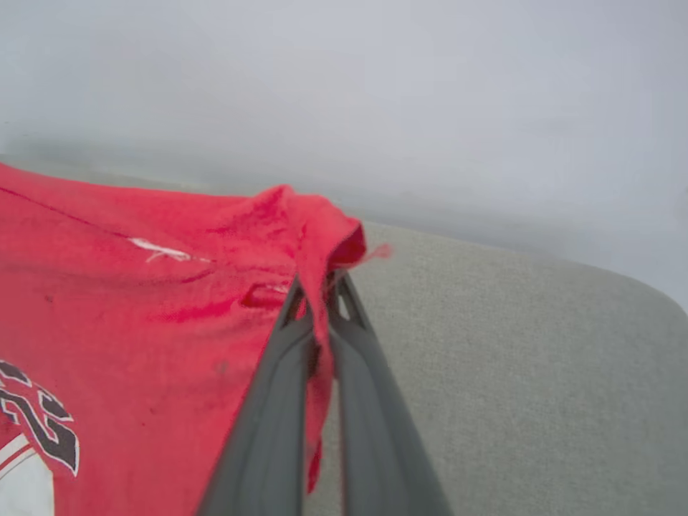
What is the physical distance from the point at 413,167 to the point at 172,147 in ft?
1.292

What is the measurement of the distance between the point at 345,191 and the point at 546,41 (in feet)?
1.040

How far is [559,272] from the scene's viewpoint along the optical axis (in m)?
0.388

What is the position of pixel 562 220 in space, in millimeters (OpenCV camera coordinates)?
(325, -56, 543)

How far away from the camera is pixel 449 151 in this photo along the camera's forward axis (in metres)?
0.479

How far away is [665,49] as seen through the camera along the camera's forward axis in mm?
336

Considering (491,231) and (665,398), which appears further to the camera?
(491,231)

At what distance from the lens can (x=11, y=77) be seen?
499 millimetres

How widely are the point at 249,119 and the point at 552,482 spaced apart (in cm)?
51.8

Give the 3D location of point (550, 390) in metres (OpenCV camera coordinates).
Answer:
(0.175, 0.113, 0.308)

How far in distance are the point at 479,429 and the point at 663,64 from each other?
391 mm

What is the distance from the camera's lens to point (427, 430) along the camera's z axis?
0.923 ft

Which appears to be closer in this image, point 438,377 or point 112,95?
point 438,377

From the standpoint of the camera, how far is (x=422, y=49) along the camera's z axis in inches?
14.89

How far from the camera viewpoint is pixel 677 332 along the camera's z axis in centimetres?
36.5

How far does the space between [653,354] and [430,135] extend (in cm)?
33.1

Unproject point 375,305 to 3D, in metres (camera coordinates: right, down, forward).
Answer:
(0.030, 0.045, 0.339)

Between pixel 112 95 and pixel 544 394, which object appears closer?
pixel 544 394

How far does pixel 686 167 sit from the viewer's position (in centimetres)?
43.4

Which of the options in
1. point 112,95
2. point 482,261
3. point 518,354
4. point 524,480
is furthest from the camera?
point 112,95

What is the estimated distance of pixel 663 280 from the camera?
2.002 ft

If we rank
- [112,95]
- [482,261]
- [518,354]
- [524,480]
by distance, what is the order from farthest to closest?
[112,95] > [482,261] > [518,354] > [524,480]

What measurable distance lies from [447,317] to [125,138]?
584 mm
